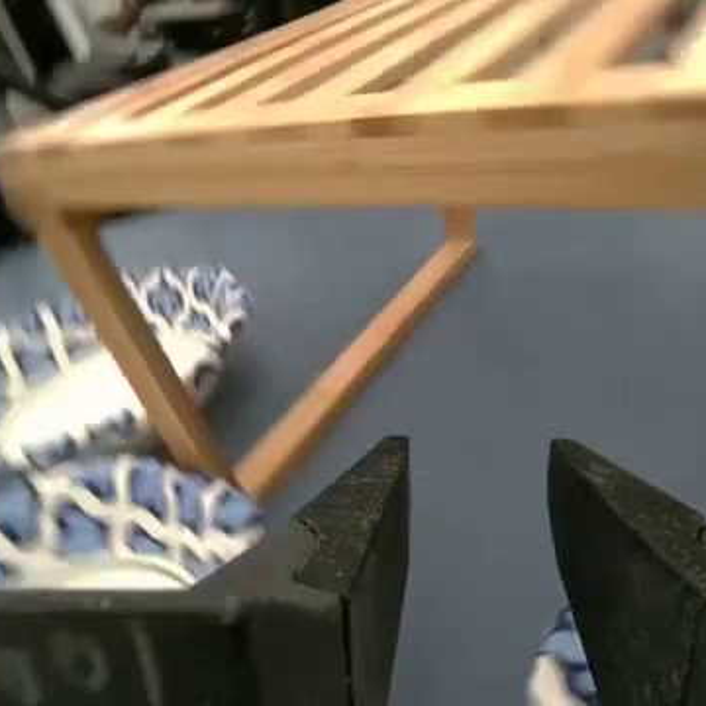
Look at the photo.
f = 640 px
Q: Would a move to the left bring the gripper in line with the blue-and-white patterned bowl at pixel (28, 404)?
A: Yes
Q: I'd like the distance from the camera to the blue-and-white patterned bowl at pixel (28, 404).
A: ~357 millimeters
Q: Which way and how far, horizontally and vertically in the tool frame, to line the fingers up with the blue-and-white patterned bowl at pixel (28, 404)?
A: 231 millimeters left, 96 millimeters down
